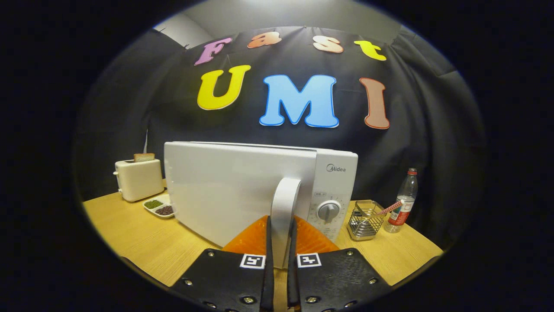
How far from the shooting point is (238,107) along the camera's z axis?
22.39 inches

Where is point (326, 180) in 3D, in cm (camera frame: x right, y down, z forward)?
(7.3, 3.4, 21.5)

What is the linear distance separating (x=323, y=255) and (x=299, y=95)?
59.9 centimetres

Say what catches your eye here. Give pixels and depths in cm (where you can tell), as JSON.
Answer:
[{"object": "wire basket", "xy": [365, 220]}, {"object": "white microwave", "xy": [242, 186]}, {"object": "plastic bottle", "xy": [408, 188]}, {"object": "wooden table", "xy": [130, 234]}, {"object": "small white dish", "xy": [159, 207]}, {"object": "round dial", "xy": [329, 212], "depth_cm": 21.0}]

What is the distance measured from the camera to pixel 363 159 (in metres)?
0.52

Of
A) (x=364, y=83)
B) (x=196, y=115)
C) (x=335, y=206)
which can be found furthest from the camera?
(x=196, y=115)

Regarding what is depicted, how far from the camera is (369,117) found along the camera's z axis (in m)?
0.49

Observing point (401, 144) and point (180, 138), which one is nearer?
point (401, 144)

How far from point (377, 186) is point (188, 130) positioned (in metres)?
0.98

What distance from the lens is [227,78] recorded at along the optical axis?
0.56 metres

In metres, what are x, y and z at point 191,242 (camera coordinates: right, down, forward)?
(-0.196, 0.201, 0.214)

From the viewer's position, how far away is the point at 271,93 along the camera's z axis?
54.2 centimetres

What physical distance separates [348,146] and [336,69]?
433 mm

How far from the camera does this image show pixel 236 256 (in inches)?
2.51

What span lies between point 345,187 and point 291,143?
37.0cm

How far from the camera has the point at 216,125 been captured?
0.59 m

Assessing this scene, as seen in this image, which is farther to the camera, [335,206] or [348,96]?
[348,96]

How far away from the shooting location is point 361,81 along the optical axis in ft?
1.57
